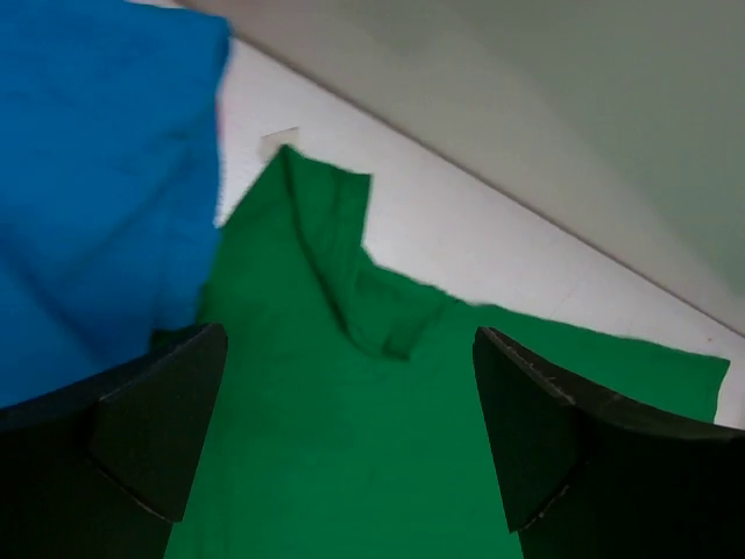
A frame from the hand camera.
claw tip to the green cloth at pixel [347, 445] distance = 216 mm
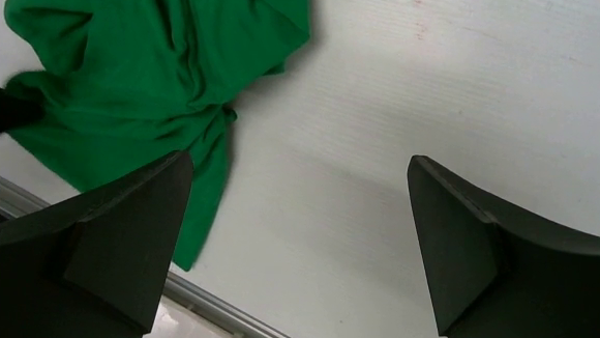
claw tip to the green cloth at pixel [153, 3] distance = 212 mm
